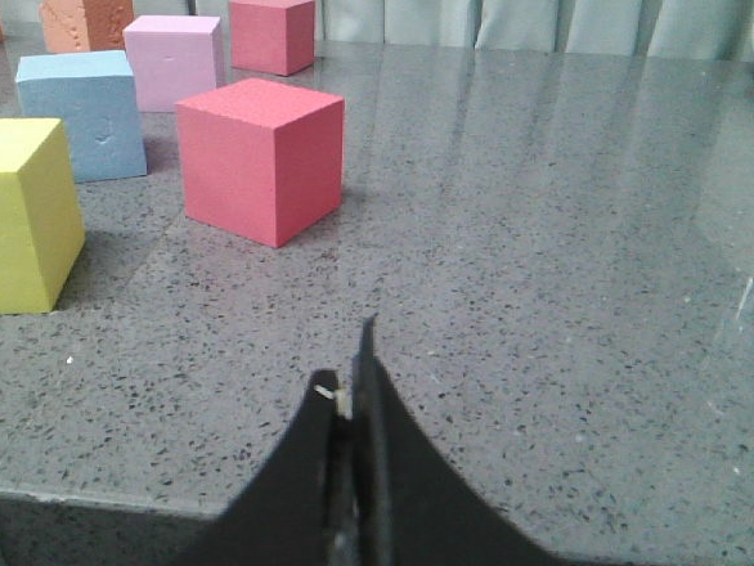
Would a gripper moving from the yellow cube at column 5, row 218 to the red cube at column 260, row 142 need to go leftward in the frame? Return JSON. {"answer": "no"}
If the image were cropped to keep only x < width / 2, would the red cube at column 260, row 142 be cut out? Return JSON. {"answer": "no"}
